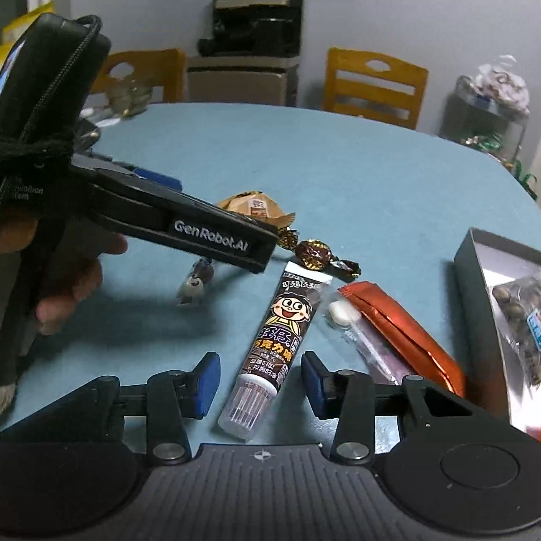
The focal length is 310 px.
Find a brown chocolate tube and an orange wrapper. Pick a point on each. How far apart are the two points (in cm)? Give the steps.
Brown chocolate tube: pixel (272, 345), depth ~ 16.3 cm
Orange wrapper: pixel (405, 332), depth ~ 17.1 cm
Gap in the image plane ~ 8.1 cm
Depth gap = 17.1 - 16.3 = 0.8 cm
Distance = sqrt(gap in the image plane**2 + depth gap**2) = sqrt(8.1**2 + 0.8**2) = 8.1 cm
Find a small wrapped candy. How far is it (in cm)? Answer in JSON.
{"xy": [196, 282], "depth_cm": 20.9}
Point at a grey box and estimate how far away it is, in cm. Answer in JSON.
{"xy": [476, 307], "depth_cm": 17.6}
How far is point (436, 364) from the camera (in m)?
0.15
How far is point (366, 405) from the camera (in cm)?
7.4
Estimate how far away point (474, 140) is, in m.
1.03
